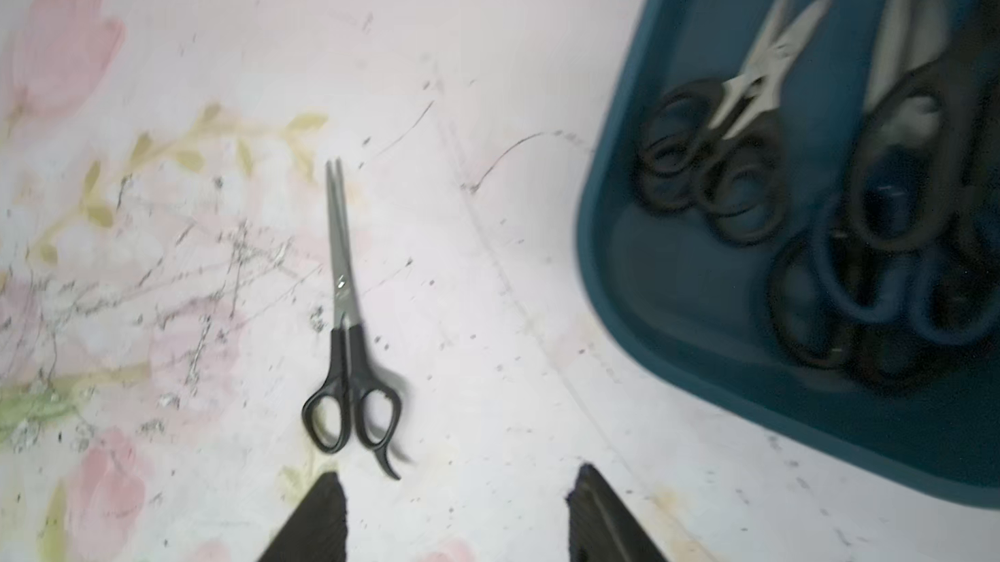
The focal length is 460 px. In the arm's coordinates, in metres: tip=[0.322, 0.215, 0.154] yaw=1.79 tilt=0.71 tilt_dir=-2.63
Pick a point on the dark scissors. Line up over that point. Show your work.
Dark scissors: at (964, 155)
Going straight down, the gripper lands at: (522, 404)
Offset right in the picture ≈ 0.166 m
Offset up in the picture ≈ 0.092 m
Picture right, in the arm's axes = (cos(yaw), sin(yaw)) = (cos(1.79), sin(1.79)) = (-0.217, 0.976)
Picture up, in the arm's axes = (-sin(yaw), cos(yaw)) = (-0.976, -0.217)
Move = offset right × picture right + offset up × picture up = 0.166 × (-0.217, 0.976) + 0.092 × (-0.976, -0.217) = (-0.126, 0.142) m
Goal = tip + move = (0.322, 0.215) + (-0.126, 0.142) = (0.196, 0.357) m
Distance to move = √((-0.126)² + 0.142²) = 0.190 m
Lined up to begin with (within 0.02 m)? 0.190 ≥ 0.02, so no
